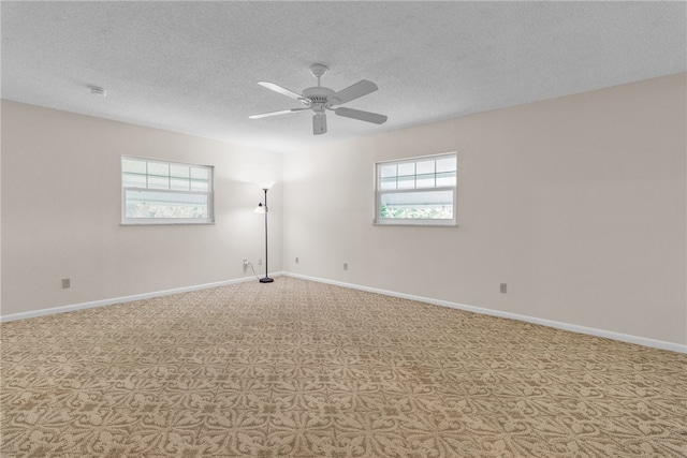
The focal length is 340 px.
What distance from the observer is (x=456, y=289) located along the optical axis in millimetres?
4633

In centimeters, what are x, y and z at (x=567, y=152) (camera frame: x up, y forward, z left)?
(85, 374, -248)

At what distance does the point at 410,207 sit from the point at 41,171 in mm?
4919

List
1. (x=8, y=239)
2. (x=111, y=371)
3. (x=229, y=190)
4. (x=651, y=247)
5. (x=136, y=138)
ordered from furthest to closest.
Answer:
(x=229, y=190)
(x=136, y=138)
(x=8, y=239)
(x=651, y=247)
(x=111, y=371)

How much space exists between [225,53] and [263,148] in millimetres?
3863

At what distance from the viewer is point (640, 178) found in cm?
332

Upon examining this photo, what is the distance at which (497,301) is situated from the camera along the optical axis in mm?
4270

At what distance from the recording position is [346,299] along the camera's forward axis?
5090 mm

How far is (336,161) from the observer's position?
6102 mm

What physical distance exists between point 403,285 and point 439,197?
4.75ft

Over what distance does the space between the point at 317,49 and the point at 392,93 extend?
125 cm

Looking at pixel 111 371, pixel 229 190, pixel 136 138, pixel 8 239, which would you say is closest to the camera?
pixel 111 371

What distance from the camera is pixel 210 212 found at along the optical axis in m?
5.98

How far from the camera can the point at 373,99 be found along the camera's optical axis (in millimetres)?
3850

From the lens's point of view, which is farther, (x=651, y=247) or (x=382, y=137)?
(x=382, y=137)

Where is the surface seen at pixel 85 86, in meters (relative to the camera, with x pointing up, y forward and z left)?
(1.48, 3.49, 2.68)

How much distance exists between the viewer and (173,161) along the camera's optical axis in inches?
212

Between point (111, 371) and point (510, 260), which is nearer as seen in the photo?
point (111, 371)

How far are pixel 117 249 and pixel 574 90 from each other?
6.07 meters

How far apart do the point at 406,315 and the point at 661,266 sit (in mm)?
2594

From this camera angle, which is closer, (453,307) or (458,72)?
(458,72)

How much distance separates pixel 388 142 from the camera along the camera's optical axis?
5375mm

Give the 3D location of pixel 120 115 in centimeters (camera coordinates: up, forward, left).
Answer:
(152, 449, 297)
